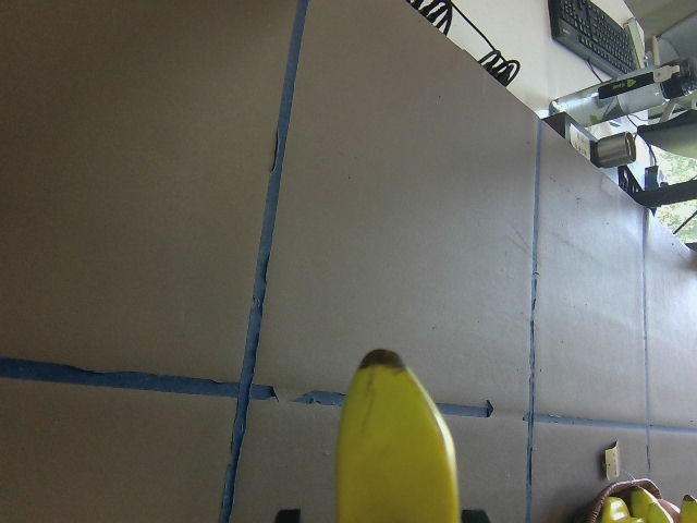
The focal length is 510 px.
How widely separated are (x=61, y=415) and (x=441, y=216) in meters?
0.377

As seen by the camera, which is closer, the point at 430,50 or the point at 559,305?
the point at 430,50

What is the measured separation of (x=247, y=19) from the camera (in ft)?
1.254

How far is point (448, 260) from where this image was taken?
0.523m

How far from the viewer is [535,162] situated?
2.217 feet

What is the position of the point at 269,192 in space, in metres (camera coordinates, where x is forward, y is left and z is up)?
(0.380, 0.060, 0.054)

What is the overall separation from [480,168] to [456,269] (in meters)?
0.133

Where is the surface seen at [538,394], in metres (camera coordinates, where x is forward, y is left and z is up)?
(0.617, -0.231, -0.159)

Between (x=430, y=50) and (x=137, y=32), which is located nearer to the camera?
(x=137, y=32)

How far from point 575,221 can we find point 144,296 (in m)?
0.638

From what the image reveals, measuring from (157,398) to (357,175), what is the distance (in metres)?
0.244

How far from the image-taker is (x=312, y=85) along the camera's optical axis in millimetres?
420

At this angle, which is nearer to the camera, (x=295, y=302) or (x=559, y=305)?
(x=295, y=302)

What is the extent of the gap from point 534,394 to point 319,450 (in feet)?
1.095

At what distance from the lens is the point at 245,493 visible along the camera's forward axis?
0.340 metres

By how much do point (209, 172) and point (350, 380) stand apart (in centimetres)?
19.7

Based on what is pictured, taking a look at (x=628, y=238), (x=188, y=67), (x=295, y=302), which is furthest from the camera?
(x=628, y=238)

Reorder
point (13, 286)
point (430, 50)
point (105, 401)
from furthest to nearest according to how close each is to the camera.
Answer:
point (430, 50) > point (105, 401) > point (13, 286)

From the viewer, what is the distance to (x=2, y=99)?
269 mm

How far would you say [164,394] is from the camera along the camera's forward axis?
31.1 centimetres

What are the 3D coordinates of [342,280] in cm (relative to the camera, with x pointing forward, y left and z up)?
(42.0, 0.6, -1.3)

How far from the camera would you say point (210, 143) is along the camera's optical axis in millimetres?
351

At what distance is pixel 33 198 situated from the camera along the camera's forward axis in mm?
274
